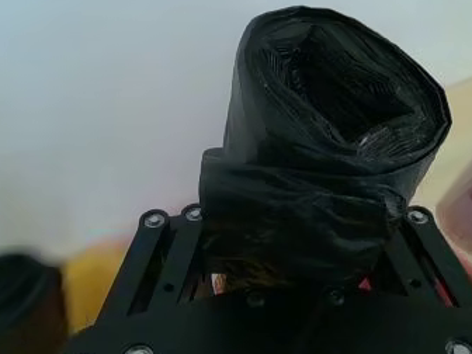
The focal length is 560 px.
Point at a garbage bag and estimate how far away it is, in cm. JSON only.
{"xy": [280, 222], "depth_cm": 12.5}
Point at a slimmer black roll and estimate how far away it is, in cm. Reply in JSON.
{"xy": [2, 306], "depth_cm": 22.1}
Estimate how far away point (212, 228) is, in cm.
13.4
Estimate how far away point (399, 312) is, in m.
0.118
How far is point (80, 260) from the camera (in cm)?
35.3
